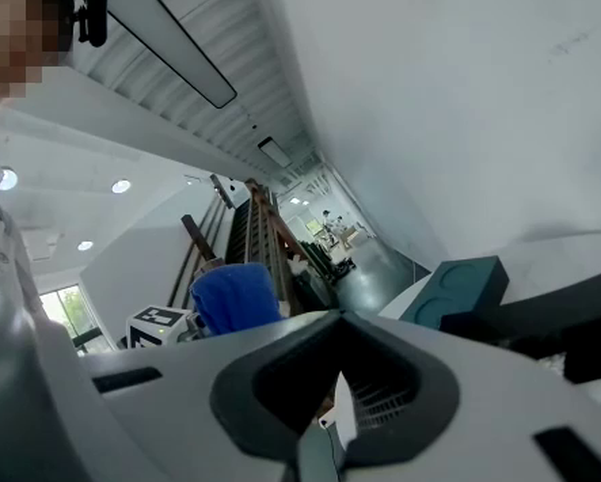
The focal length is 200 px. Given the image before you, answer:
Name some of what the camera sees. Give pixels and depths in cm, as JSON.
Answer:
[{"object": "cloth", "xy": [236, 296], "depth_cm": 22.3}]

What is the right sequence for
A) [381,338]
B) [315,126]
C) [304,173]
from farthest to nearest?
[304,173], [315,126], [381,338]

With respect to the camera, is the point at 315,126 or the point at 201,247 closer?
the point at 315,126

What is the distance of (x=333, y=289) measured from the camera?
309.0 centimetres

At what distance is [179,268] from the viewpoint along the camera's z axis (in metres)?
2.87

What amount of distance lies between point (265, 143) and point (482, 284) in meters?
2.43

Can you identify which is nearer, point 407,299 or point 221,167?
point 407,299

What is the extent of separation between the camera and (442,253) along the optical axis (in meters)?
1.06

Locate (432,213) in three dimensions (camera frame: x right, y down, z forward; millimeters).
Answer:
(642, -121, 870)

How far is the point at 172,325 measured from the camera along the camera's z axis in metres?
0.24

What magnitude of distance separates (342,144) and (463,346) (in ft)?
5.82

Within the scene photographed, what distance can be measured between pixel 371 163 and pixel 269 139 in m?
1.45

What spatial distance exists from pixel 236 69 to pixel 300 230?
10.759 feet

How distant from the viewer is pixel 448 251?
37.91 inches

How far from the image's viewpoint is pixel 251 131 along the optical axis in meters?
2.41

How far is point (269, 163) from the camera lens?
367.6cm

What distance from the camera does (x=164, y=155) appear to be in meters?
1.66

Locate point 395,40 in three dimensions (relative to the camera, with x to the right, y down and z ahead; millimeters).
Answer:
(214, -491, 324)
